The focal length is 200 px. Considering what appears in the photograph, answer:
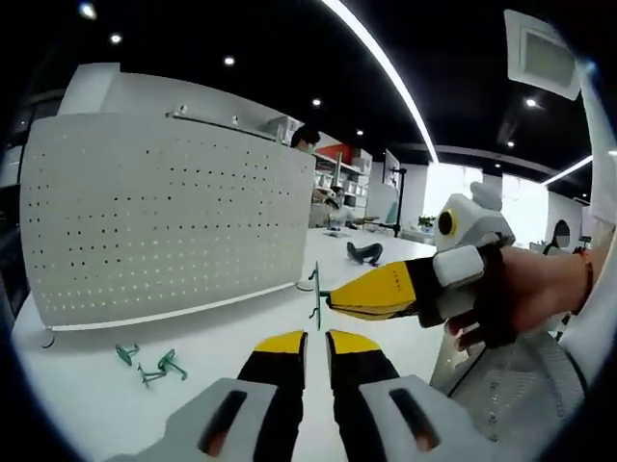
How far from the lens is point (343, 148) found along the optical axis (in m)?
4.590

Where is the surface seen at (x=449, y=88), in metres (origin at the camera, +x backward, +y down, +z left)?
(-1.900, -2.198, -2.033)

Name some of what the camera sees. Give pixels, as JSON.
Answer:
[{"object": "white table", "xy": [87, 395]}, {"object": "hook", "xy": [318, 294]}]

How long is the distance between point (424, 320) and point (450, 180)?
5.943 metres

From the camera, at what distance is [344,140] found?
15.152ft

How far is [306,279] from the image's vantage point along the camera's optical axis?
2.065 ft

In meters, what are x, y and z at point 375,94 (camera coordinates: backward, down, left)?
(-2.716, -2.372, -1.050)

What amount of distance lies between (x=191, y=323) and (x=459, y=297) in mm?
409

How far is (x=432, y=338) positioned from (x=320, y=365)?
0.255 metres

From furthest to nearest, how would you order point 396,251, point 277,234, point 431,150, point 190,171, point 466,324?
point 431,150, point 396,251, point 277,234, point 190,171, point 466,324

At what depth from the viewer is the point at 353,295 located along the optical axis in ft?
0.371

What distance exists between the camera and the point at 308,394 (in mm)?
213

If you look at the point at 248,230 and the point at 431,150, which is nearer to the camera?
the point at 248,230

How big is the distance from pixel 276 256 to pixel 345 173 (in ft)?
14.232

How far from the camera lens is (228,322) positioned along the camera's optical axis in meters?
0.347

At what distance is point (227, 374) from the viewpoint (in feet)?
0.722

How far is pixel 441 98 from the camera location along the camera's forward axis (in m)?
2.243

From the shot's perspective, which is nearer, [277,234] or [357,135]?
[277,234]
